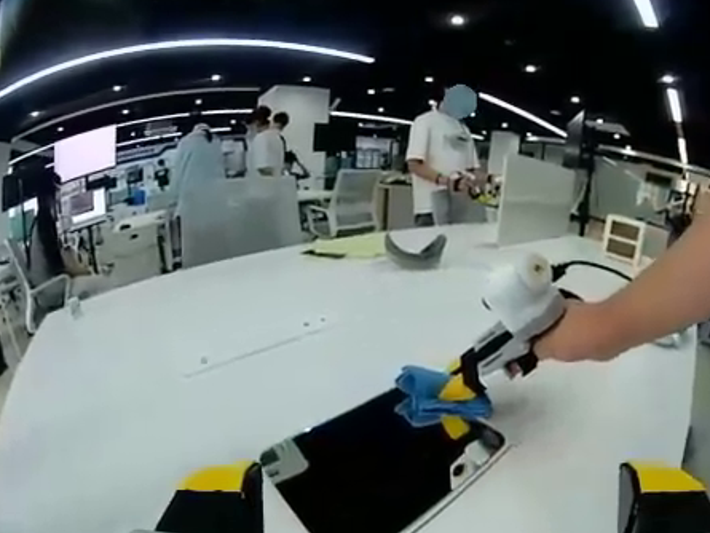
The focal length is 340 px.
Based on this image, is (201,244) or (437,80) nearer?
(201,244)

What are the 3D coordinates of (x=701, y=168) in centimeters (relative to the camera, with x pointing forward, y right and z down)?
(321.6, 544.3, -202.5)

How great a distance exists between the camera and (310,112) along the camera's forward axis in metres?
5.768

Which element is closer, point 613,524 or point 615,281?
point 613,524

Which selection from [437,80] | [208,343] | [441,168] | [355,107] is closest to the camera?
[208,343]

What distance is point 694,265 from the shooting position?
6.32 inches

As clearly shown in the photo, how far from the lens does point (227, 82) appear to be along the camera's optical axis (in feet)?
16.885

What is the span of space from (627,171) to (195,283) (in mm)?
6102

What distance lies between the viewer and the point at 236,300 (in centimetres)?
73.3

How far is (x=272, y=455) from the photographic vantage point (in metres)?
0.309

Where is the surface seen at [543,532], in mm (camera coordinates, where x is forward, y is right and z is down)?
(191, 152, 229)

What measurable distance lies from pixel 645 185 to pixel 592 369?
5793 mm

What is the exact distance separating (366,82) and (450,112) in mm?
4712

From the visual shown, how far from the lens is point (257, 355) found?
51.5cm

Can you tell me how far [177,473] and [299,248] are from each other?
0.927m

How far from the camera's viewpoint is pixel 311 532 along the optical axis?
22.0 cm

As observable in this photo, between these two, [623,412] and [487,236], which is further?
[487,236]

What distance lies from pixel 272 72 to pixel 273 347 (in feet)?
19.416

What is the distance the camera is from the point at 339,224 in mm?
2894

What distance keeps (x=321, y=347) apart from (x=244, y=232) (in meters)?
0.768

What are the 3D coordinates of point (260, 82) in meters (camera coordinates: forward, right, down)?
(5.362, -1.865, -3.343)

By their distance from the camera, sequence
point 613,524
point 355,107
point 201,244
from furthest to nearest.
point 355,107 > point 201,244 > point 613,524

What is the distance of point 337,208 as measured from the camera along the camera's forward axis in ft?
9.353
